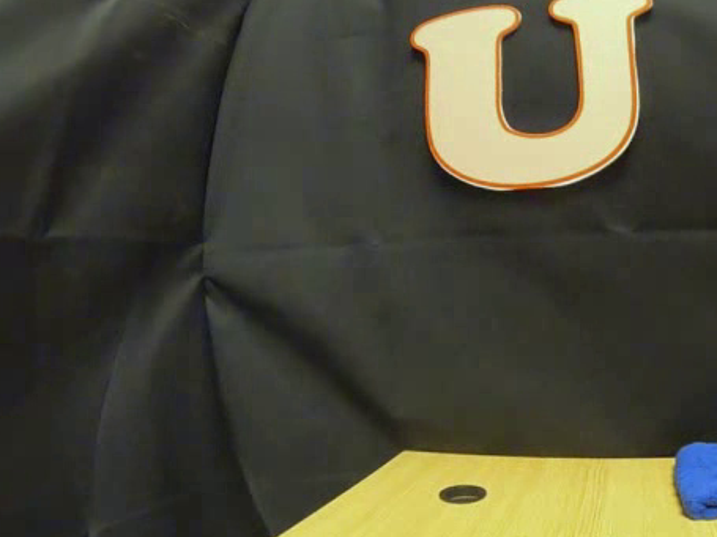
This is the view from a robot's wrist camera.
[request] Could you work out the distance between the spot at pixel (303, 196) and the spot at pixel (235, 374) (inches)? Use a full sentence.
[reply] The distance separating the spot at pixel (303, 196) and the spot at pixel (235, 374) is roughly 12.0 in.
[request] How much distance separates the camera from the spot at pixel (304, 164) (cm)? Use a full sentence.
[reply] Measured from the camera, the spot at pixel (304, 164) is 73.0 cm away.
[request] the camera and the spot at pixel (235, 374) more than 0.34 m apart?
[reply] Yes.
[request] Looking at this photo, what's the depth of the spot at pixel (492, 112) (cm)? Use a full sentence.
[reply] The spot at pixel (492, 112) has a depth from the camera of 61.6 cm.
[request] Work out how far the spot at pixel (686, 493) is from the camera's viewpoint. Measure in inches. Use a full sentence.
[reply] The range from the camera to the spot at pixel (686, 493) is 14.7 in.
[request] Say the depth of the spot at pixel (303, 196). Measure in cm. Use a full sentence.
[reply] From where the picture was taken, the spot at pixel (303, 196) is about 73.0 cm away.
